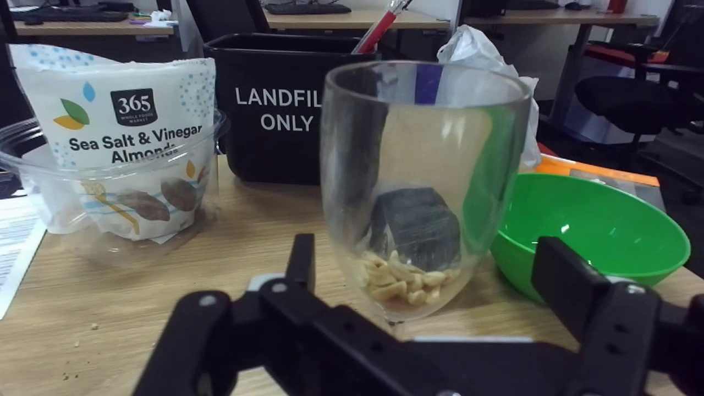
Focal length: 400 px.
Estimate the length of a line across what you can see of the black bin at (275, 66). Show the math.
True size ≈ 19.2 cm
Edge pixels: (283, 182), (290, 35)
Apparent size = √((290 − 283)² + (182 − 35)²) = 147 px
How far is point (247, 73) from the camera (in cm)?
42.8
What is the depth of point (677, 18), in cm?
262.2
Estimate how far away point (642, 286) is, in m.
0.118
